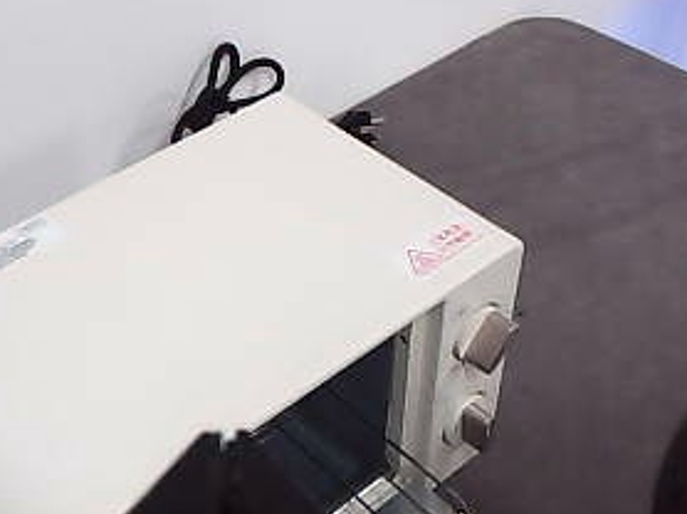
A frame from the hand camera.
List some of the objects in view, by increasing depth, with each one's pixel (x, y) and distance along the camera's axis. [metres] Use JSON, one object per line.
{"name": "black power cord", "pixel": [226, 70], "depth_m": 0.950}
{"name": "black power cord", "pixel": [362, 124], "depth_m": 1.054}

